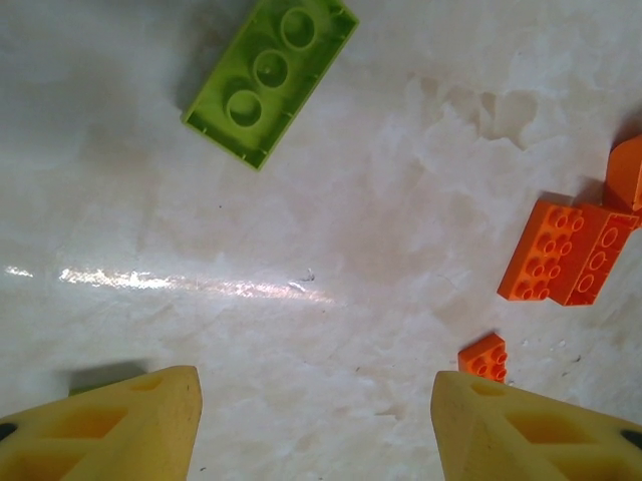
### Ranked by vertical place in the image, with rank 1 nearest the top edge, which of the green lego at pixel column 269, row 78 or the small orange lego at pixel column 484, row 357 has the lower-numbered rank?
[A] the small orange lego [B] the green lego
B

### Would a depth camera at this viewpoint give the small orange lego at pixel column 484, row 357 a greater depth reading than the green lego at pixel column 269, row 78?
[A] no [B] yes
B

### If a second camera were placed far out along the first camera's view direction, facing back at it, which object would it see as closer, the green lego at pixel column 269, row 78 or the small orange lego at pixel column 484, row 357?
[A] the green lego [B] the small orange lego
B

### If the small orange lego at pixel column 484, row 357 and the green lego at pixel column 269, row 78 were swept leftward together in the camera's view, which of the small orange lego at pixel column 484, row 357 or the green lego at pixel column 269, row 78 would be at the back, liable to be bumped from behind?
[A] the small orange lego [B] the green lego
A

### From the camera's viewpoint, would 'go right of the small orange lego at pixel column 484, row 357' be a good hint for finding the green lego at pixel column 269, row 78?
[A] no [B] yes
A

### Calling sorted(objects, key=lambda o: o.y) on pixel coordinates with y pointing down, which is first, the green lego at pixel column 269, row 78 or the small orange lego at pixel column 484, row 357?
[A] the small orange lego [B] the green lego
B

